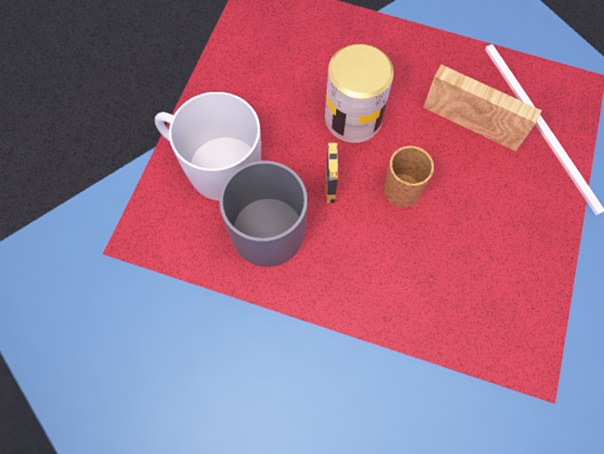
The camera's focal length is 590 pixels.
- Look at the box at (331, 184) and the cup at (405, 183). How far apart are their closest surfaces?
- 2.3 inches
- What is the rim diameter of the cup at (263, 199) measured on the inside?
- 3.3 inches
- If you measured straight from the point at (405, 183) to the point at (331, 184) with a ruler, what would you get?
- 3.2 inches
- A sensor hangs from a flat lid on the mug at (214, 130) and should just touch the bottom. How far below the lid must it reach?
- 3.6 inches
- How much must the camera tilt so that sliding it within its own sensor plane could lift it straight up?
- 69 degrees
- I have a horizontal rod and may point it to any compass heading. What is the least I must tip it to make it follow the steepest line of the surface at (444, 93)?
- 90 degrees
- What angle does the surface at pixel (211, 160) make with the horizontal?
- 0 degrees
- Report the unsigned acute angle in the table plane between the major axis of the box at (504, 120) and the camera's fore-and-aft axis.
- 61 degrees
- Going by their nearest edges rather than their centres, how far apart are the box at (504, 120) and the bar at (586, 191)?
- 1.2 inches
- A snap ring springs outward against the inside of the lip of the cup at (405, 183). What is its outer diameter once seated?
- 1.8 inches
